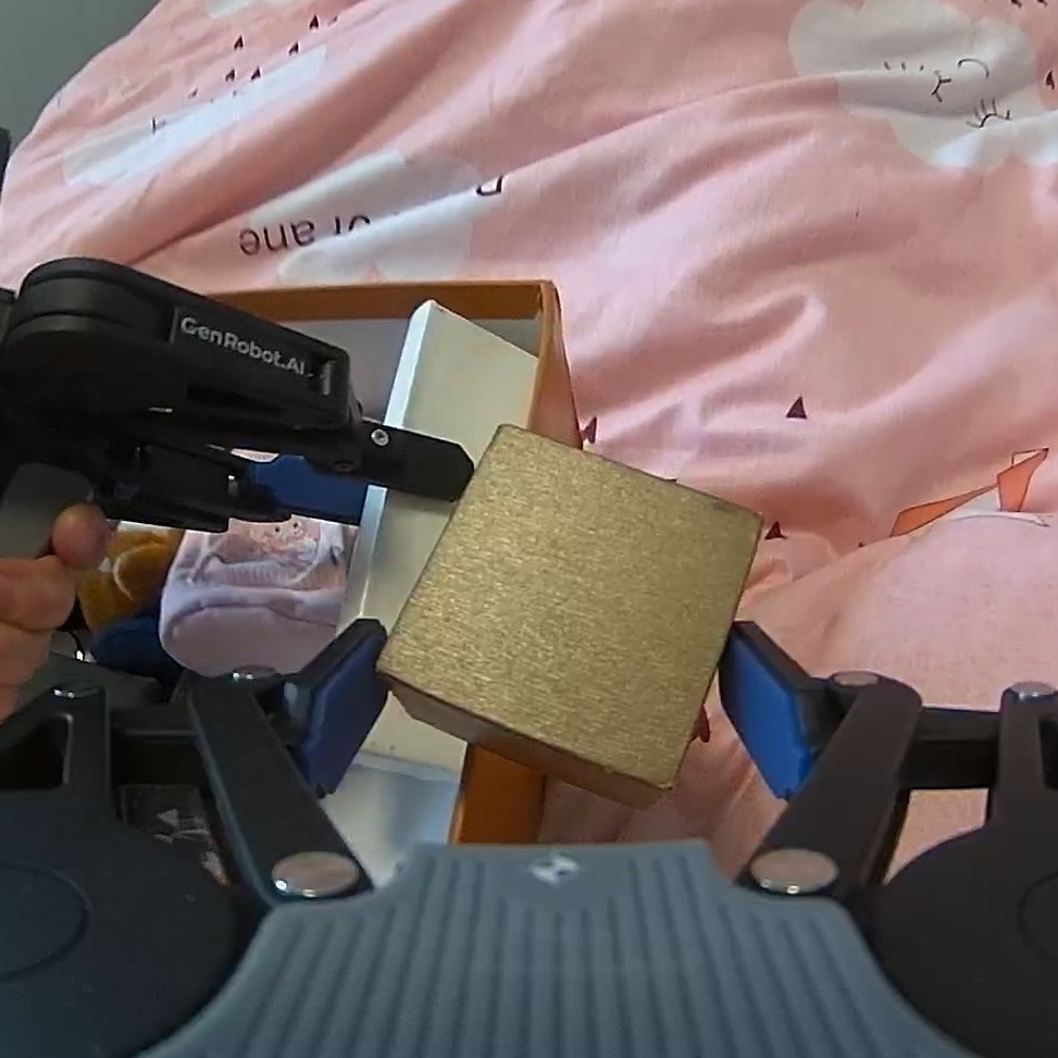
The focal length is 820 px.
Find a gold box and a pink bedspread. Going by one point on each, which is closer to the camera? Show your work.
Gold box: pixel (561, 632), depth ≈ 12.2 cm
Pink bedspread: pixel (1003, 249), depth ≈ 37.8 cm
Compare the depths: 12.2 < 37.8
Answer: gold box
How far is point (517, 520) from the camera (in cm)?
13.1
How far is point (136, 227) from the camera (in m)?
0.435
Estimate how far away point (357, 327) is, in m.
0.301
